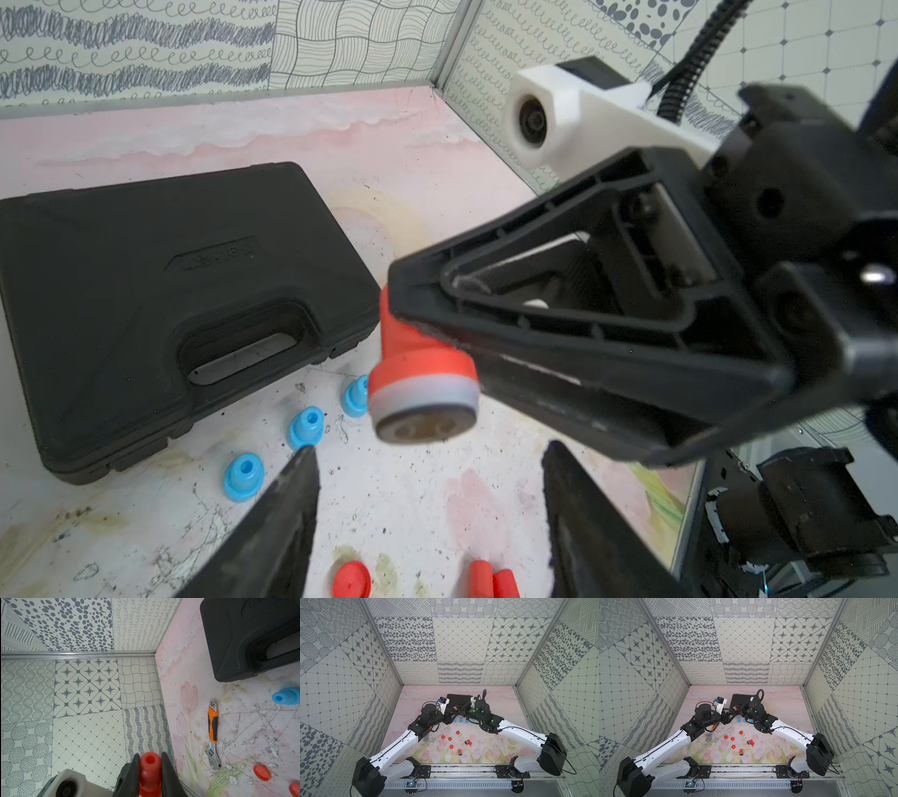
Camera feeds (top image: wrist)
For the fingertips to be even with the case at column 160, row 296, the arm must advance 6.3 inches.
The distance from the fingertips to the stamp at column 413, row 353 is 1.2 inches.
